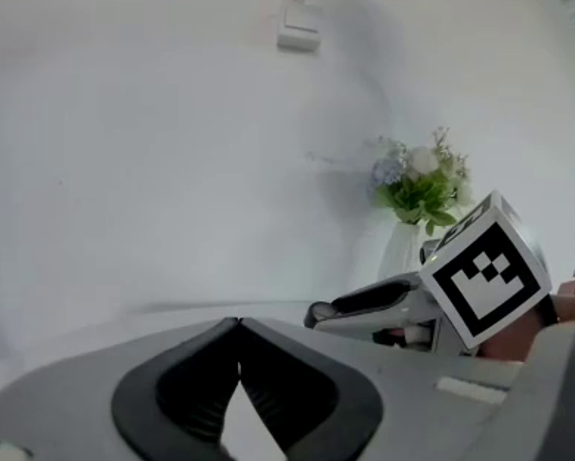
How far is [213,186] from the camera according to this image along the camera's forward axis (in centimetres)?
41.5

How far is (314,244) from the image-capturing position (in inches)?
19.10

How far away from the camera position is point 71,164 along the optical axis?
13.19 inches

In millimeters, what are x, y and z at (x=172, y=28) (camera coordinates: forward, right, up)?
(317, -220, 428)

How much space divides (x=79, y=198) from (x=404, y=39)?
858 millimetres

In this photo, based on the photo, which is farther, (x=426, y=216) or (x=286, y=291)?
(x=286, y=291)

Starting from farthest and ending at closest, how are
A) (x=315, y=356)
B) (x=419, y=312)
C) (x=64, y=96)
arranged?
(x=64, y=96)
(x=419, y=312)
(x=315, y=356)

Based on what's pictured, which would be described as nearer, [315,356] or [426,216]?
[315,356]

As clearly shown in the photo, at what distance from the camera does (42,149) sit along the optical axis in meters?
0.305

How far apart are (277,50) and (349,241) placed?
1.422 ft

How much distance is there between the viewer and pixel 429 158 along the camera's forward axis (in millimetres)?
320

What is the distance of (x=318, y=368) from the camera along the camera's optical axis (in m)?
0.069

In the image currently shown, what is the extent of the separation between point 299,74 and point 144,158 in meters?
0.364

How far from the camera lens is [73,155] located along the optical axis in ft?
1.088

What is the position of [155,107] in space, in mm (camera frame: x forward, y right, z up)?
(354, -255, 250)

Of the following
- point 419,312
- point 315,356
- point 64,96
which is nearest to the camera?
point 315,356

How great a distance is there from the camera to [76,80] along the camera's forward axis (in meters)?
0.291

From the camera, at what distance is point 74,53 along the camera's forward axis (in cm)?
27.1

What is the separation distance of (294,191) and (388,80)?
0.335 metres

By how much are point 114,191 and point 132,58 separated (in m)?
0.298

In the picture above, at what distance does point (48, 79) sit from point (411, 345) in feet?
2.646

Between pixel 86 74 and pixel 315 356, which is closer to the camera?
pixel 315 356

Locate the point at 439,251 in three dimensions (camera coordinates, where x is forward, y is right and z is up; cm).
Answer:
(14.7, 10.6, -1.6)
